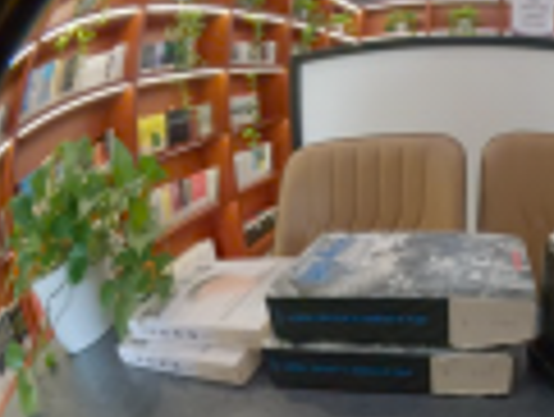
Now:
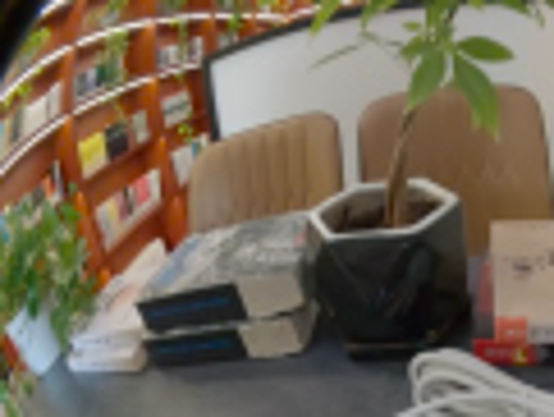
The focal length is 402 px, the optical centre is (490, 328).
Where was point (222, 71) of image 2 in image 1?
[310, 74]
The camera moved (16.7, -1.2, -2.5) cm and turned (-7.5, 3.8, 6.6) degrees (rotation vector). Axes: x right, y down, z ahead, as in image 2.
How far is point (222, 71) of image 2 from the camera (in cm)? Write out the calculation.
In image 1: (310, 74)
Lens distortion: too large to triangulate
Depth by eye ≈ 93.5 cm
